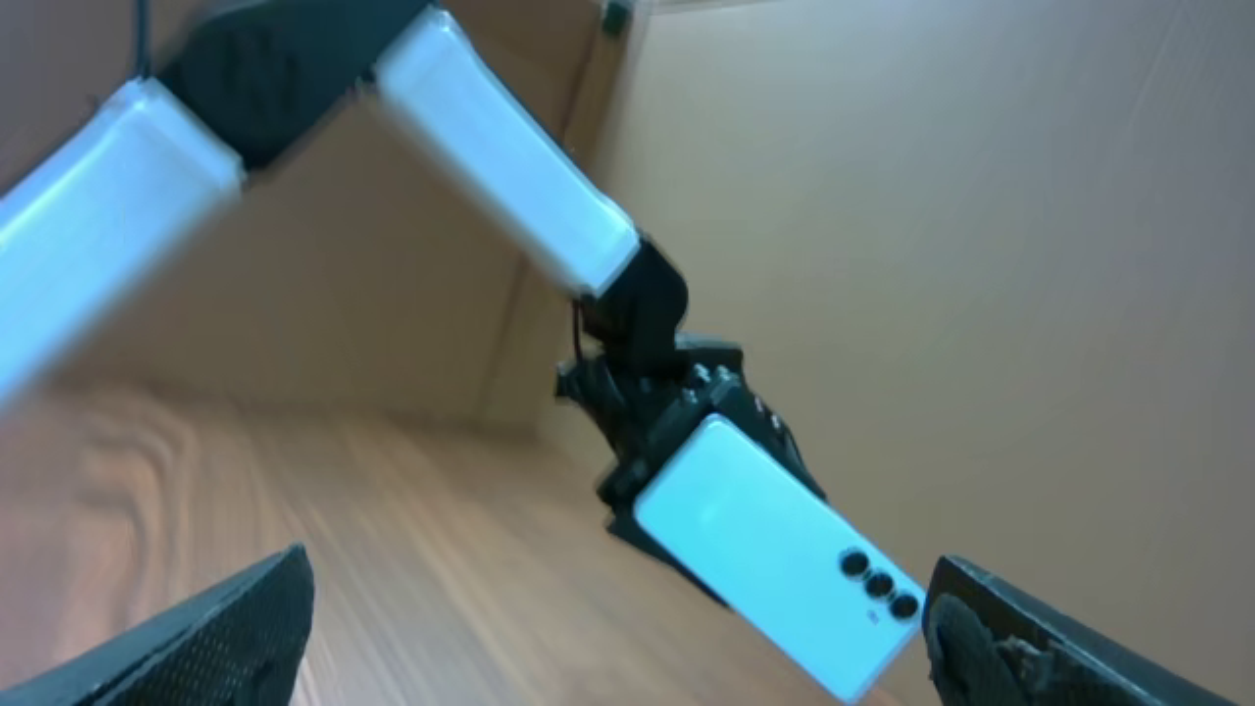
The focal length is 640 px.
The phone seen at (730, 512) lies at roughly 33.6 cm from the camera.
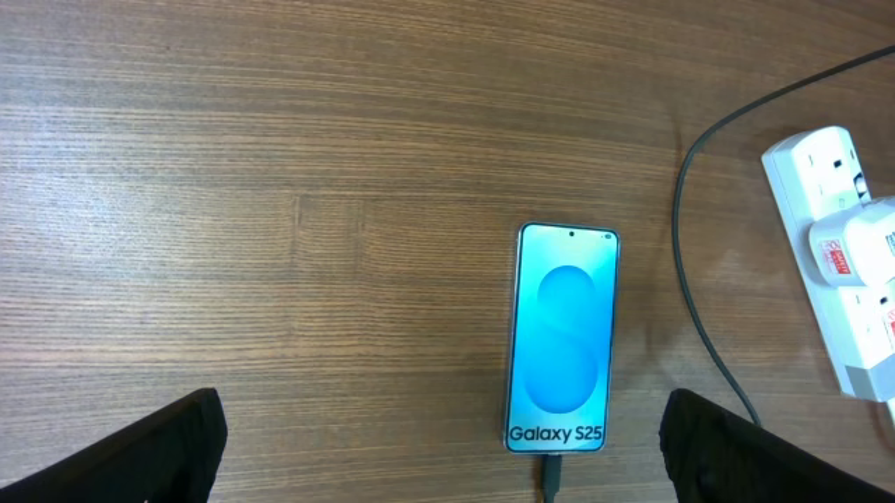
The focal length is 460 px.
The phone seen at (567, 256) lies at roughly 29.1 cm from the camera.
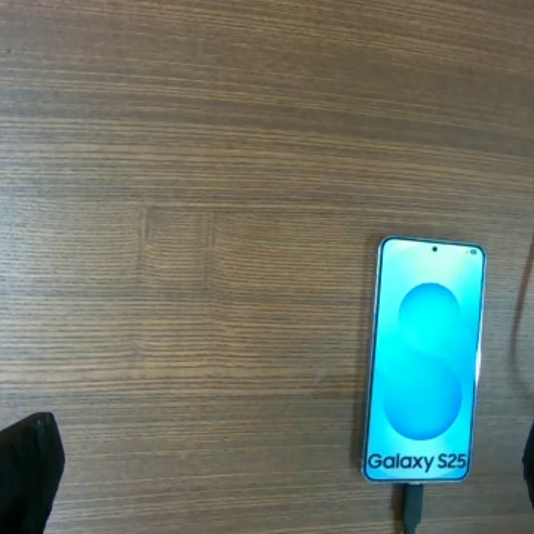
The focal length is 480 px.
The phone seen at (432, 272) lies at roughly 29.1 cm from the camera.
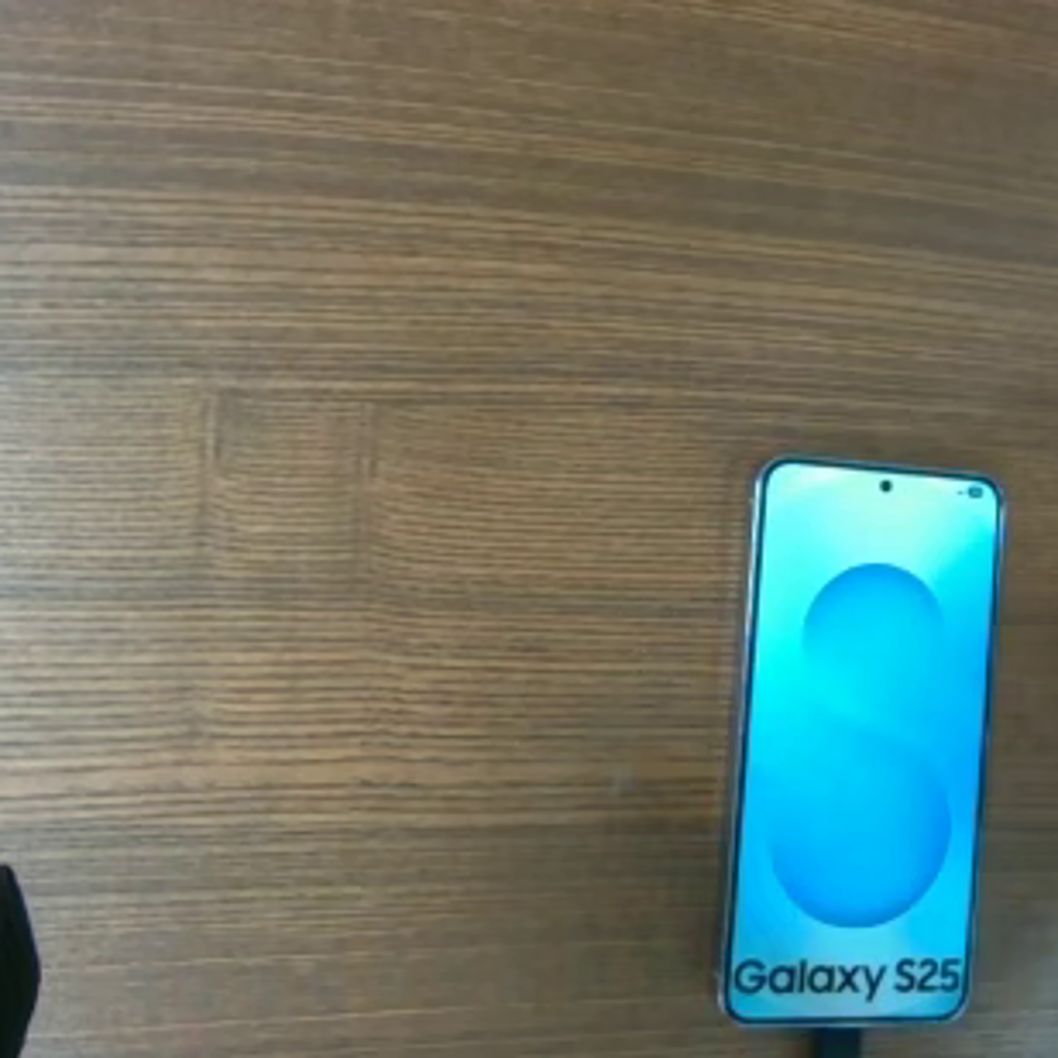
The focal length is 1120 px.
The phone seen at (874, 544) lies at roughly 29.1 cm from the camera.
